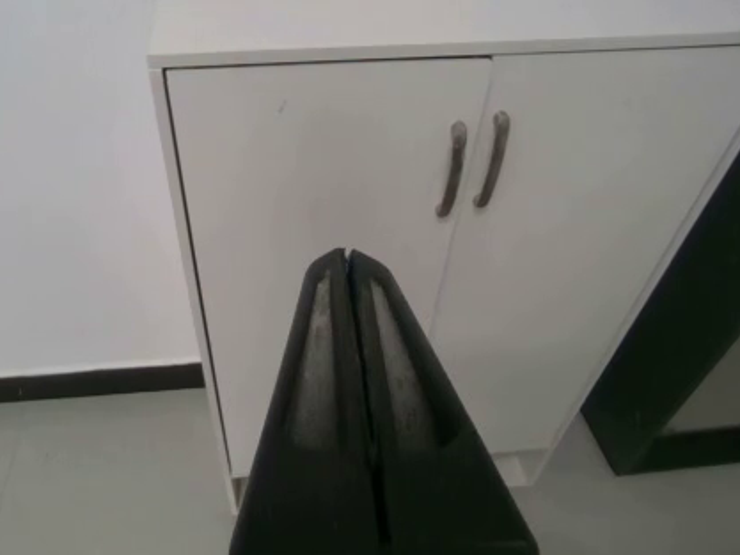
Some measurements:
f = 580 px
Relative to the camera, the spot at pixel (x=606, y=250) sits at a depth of 0.709 metres.
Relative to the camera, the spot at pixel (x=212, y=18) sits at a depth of 0.476 metres.
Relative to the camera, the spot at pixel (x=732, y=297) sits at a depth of 0.884 metres.
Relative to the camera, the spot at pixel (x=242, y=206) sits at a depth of 0.542 metres.
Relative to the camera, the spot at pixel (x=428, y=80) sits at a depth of 0.499 metres.
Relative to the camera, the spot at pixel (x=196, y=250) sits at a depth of 0.563 metres.
